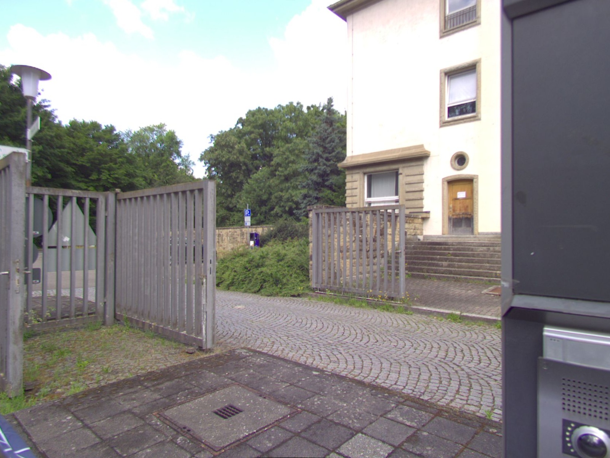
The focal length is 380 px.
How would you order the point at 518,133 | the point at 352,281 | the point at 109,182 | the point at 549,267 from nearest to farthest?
the point at 352,281 → the point at 549,267 → the point at 518,133 → the point at 109,182

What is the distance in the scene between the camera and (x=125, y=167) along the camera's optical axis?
49862 millimetres

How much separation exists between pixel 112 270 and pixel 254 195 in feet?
113

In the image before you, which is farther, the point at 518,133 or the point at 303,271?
the point at 518,133

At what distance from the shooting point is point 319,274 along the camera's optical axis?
10515mm

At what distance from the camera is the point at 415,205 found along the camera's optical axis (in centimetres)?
1592

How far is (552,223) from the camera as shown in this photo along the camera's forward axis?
42.2 ft

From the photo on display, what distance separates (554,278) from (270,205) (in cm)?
3258

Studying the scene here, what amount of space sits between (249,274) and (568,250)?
9146mm

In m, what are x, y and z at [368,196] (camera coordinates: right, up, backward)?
(3.00, 1.49, -18.26)

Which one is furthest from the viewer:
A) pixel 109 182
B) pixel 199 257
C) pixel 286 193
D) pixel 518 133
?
pixel 109 182

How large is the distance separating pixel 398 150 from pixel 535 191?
17.8 ft

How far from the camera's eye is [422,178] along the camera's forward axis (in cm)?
1574

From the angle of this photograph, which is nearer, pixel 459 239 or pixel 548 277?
pixel 548 277

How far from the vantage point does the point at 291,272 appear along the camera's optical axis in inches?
445

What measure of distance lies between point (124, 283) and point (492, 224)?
41.2 feet

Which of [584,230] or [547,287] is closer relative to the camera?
[547,287]

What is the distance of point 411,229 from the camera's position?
14830 mm

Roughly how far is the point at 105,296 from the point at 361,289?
6.80 metres

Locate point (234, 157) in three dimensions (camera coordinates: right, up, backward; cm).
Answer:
(-909, 894, -4829)

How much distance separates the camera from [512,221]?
13641mm

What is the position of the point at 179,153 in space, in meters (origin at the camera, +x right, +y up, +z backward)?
(-23.05, 13.51, -69.11)

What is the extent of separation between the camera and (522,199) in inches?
529
